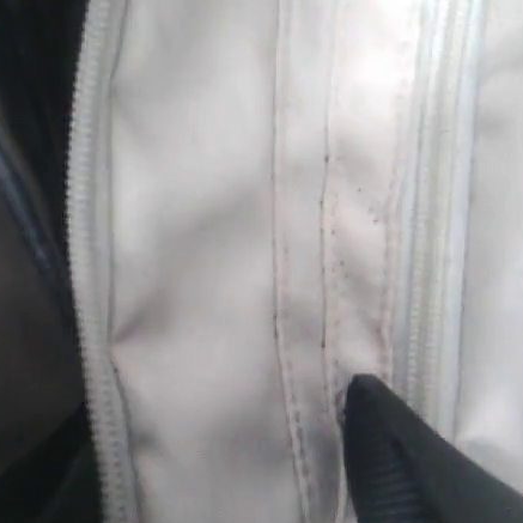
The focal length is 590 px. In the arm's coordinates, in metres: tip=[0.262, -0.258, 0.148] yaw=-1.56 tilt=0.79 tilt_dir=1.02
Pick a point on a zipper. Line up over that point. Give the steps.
Zipper: pixel (105, 406)
Where the gripper would land: (241, 417)
Offset right in the picture ≈ -0.005 m
Offset up in the picture ≈ 0.007 m
Picture right, in the arm's axes = (cos(yaw), sin(yaw)) = (cos(-1.56), sin(-1.56)) = (0.011, -1.000)
Picture up, in the arm's axes = (-sin(yaw), cos(yaw)) = (1.000, 0.011)
Move = offset right * picture right + offset up * picture up = -0.005 * (0.011, -1.000) + 0.007 * (1.000, 0.011) = (0.007, 0.005) m
Goal = tip + move = (0.262, -0.258) + (0.007, 0.005) = (0.269, -0.253) m
Length of the move = sqrt(0.007^2 + 0.005^2) = 0.009 m
Already lined up (within 0.02 m)? 0.009 < 0.02, so yes
